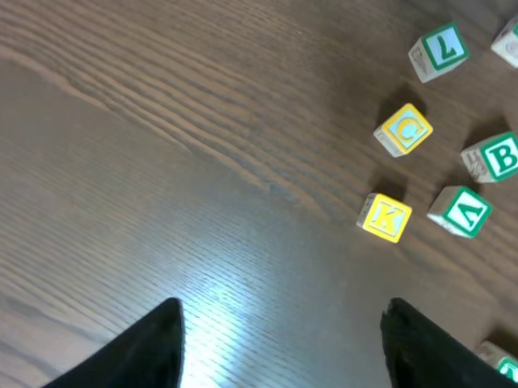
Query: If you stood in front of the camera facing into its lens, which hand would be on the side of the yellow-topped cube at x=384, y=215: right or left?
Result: left
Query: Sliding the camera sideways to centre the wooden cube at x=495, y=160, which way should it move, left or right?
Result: right
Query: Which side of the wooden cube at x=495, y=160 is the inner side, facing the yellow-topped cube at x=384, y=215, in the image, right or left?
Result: left
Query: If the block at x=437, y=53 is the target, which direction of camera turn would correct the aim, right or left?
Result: right
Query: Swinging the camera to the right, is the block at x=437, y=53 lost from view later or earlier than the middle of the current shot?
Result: later
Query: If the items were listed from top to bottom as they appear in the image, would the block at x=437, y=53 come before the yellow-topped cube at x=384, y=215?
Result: yes
